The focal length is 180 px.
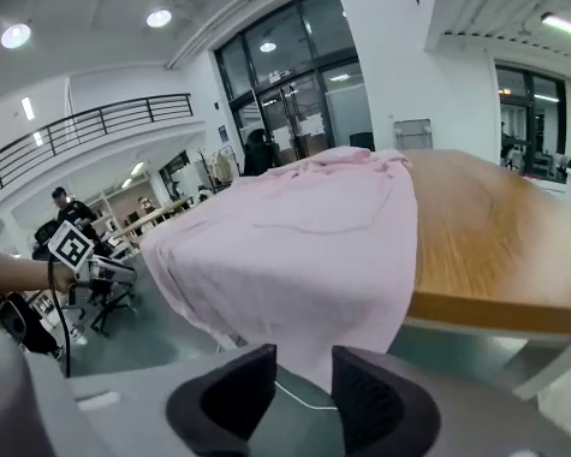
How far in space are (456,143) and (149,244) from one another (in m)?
4.15

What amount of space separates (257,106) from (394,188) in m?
5.23

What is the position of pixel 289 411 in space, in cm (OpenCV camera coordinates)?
(-0.4, 87.4, 60.9)

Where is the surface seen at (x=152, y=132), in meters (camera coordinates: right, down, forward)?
(-3.403, -2.531, 3.975)

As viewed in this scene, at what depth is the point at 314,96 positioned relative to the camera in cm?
367.5

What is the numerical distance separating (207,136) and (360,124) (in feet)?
14.24

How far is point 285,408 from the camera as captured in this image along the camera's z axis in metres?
0.63

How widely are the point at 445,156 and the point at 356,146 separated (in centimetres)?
348.6

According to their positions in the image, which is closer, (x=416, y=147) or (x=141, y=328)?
(x=141, y=328)

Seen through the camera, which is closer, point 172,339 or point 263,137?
point 172,339

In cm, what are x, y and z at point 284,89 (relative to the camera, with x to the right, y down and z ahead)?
(-8.6, -331.3, 389.5)

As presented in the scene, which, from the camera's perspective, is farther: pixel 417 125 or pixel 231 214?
pixel 417 125

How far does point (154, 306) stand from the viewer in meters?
1.58

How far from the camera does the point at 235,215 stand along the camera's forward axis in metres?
0.31

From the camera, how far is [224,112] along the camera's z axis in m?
4.60

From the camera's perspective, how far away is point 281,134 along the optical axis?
447.3 centimetres

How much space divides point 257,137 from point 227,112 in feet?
13.06

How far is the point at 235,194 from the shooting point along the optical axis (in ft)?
1.56

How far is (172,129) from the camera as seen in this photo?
173.87 inches

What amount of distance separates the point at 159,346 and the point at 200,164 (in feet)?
17.28

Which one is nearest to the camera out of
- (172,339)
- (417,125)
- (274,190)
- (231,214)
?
(231,214)

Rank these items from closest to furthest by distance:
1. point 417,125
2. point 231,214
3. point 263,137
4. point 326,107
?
point 231,214
point 263,137
point 417,125
point 326,107

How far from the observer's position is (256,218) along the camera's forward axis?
26.2 centimetres
